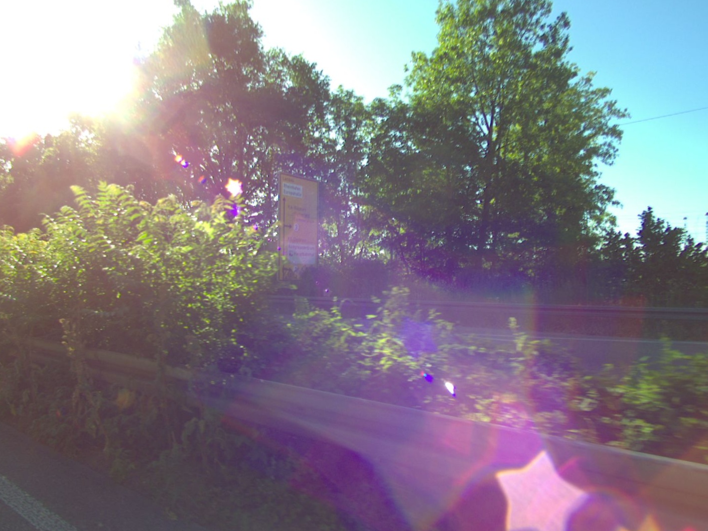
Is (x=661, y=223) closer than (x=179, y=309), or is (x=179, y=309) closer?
(x=179, y=309)

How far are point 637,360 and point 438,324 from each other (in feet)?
28.4

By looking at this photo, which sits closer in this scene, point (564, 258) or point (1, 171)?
point (564, 258)

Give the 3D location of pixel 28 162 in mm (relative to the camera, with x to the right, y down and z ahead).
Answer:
(-30513, -9446, 43610)

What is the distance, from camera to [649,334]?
14.3m

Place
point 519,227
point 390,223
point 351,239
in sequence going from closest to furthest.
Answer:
1. point 519,227
2. point 390,223
3. point 351,239

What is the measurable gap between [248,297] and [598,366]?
8.14 meters

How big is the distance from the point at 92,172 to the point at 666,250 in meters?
32.9

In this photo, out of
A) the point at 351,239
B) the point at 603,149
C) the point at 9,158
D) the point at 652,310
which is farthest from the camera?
the point at 9,158

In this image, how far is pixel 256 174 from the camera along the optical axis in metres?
31.5

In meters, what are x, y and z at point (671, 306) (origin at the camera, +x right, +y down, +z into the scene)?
(9.38, 1.19, 15.93)

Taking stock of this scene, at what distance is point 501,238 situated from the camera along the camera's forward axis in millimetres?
26307

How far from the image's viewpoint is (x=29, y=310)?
523 cm

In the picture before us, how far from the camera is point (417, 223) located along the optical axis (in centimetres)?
2522

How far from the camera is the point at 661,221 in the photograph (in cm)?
1699

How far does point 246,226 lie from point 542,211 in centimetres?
2083

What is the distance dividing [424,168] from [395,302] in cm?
2252

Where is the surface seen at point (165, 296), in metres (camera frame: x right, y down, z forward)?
(-1.62, 0.26, 4.13)

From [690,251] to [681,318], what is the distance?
3123mm

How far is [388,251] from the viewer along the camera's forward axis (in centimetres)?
4433

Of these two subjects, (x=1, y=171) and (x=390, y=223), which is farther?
(x=1, y=171)

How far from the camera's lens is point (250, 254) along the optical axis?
3851 millimetres

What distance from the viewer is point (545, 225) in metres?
25.6
